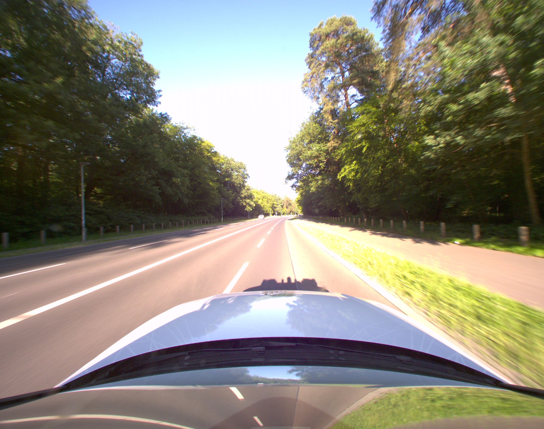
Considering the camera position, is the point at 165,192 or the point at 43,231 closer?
the point at 43,231

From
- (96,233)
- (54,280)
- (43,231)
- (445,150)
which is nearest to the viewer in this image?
(54,280)

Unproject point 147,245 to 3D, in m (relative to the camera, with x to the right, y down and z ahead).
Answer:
(-6.64, 1.63, 10.49)

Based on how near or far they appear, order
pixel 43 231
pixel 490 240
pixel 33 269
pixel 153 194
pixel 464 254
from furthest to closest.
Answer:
pixel 153 194, pixel 43 231, pixel 490 240, pixel 464 254, pixel 33 269

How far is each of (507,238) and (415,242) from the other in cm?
296

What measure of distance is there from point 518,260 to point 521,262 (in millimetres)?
317

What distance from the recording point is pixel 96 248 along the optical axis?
9.42 m

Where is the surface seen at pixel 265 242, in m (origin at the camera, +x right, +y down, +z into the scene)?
(-0.56, 1.58, 11.18)

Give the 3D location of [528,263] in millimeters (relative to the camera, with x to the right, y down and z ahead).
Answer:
(6813, 1329, 5491)

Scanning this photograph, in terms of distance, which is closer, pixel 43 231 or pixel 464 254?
pixel 464 254

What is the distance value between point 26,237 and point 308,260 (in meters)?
18.4

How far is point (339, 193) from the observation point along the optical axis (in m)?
31.5

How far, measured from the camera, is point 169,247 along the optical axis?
9.66 m

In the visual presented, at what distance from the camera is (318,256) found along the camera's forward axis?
7200 mm

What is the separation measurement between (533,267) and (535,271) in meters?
0.40

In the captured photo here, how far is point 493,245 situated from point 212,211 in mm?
43697

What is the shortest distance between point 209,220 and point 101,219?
21317 millimetres

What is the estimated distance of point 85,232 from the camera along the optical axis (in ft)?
48.9

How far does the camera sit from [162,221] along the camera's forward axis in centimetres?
2649

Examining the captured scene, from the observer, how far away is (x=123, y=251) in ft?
28.3

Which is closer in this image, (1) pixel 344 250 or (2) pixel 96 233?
(1) pixel 344 250

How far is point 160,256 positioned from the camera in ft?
25.1

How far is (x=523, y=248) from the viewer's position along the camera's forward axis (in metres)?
6.76
